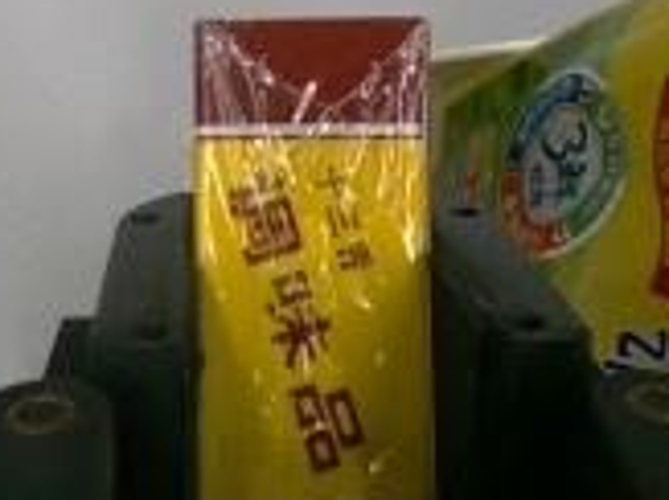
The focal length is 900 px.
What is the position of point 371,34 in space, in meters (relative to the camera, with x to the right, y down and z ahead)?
(0.004, -0.022, 0.090)

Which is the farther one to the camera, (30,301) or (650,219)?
(30,301)

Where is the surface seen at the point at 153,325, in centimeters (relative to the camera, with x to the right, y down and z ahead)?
(-1.5, 0.6, 7.5)

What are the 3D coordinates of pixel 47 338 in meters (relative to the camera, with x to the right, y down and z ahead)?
(-0.086, 0.026, 0.260)

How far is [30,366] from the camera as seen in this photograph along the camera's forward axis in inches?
10.21

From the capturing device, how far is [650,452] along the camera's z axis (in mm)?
67

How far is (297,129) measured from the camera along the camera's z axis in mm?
89

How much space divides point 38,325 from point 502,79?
14.8 cm

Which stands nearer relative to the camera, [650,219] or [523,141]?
[650,219]

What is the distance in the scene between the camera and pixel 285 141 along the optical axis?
8.9cm

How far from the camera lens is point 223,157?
0.289 ft

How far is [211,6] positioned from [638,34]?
13.5 centimetres

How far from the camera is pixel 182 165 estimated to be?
26.6 centimetres

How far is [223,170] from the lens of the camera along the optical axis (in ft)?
0.289

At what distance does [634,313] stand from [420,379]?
88mm

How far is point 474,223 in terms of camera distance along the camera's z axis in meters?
0.096

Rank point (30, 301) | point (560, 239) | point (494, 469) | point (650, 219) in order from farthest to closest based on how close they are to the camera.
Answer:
point (30, 301) → point (560, 239) → point (650, 219) → point (494, 469)

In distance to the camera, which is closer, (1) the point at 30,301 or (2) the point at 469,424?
(2) the point at 469,424

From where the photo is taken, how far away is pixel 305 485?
0.286 ft

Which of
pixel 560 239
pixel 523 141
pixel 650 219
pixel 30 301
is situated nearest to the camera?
pixel 650 219

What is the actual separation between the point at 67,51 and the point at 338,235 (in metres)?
0.196

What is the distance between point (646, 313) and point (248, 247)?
0.098 meters

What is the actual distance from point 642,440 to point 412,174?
3.4 centimetres
